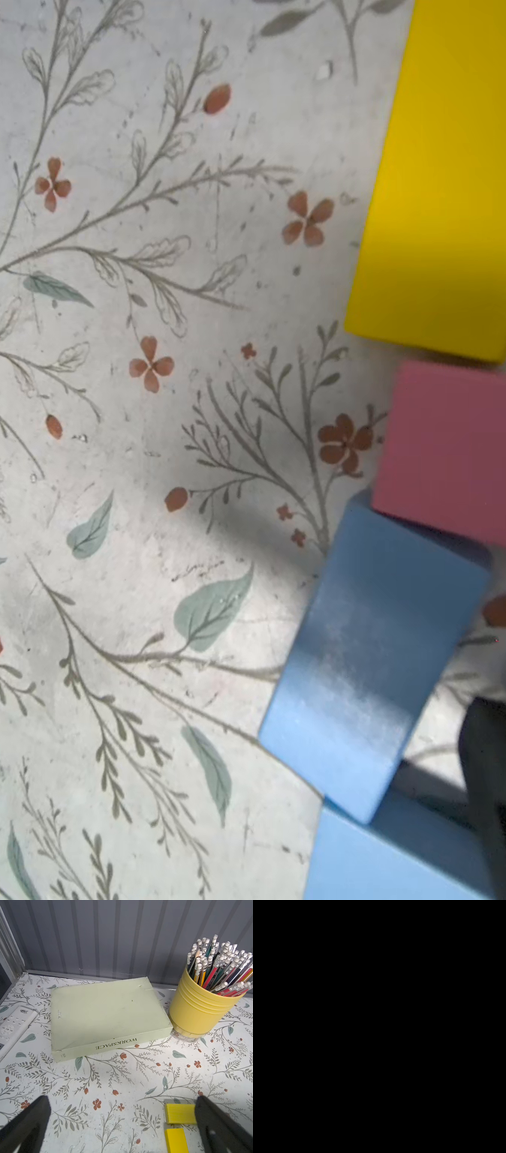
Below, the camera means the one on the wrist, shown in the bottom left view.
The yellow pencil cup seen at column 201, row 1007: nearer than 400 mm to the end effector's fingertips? Yes.
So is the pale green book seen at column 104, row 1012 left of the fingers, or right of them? I'd say left.
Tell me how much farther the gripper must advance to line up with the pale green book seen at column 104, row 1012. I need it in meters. Looks like 0.269 m.
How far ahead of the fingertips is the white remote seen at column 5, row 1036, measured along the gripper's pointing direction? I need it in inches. About 8.5 in.
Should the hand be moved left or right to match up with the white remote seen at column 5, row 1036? My answer: left.
